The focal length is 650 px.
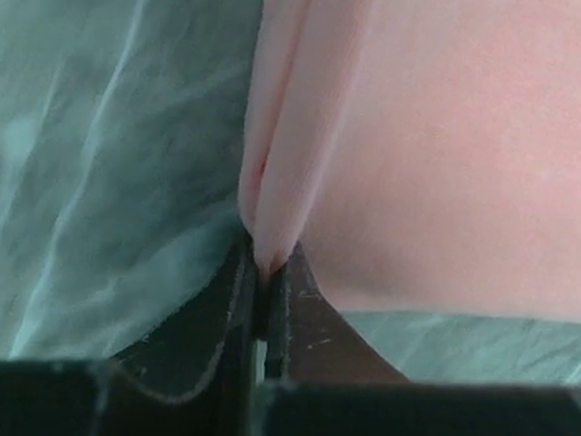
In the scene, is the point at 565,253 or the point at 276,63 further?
the point at 565,253

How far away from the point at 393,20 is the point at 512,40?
0.099 ft

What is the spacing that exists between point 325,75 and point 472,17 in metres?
0.035

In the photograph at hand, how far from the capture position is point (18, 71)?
11.9cm

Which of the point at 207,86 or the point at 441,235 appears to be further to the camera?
the point at 441,235

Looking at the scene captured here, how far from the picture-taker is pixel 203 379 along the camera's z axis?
72 mm

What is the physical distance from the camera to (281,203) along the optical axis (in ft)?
0.466

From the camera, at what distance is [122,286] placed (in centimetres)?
14.7

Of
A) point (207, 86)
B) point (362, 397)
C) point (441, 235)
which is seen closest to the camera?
point (362, 397)

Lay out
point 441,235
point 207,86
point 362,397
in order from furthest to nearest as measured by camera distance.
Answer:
1. point 441,235
2. point 207,86
3. point 362,397

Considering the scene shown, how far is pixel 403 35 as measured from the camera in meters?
0.135

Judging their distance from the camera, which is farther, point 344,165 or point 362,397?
point 344,165

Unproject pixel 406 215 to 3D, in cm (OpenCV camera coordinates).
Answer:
(2.8, -0.1, 15.4)

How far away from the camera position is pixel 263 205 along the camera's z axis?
14.2 cm

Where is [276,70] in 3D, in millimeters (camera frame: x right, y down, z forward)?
(-3, -31, 133)

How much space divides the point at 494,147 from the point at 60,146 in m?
0.097

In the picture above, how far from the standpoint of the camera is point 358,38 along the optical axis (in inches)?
5.16

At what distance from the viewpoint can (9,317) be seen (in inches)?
5.58

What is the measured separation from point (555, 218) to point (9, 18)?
135mm

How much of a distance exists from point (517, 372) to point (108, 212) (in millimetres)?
144

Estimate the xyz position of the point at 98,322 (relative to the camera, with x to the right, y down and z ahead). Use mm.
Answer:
(-44, 24, 150)

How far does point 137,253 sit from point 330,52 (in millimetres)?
61

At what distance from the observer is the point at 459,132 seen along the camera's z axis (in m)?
0.148
